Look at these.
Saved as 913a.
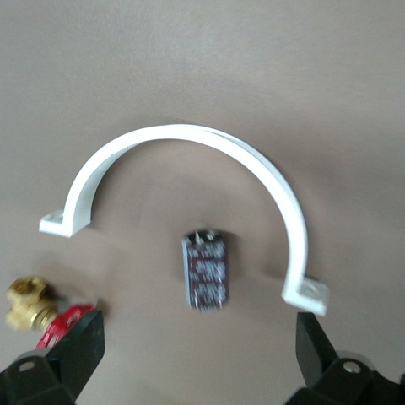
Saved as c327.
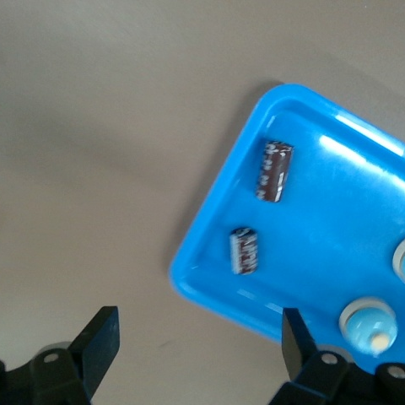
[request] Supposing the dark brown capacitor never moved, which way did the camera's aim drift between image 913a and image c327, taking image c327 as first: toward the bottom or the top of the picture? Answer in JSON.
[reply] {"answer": "the top"}
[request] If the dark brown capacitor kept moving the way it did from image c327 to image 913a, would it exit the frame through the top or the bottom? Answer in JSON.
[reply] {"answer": "the bottom"}
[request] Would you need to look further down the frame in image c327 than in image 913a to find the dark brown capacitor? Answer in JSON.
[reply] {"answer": "no"}
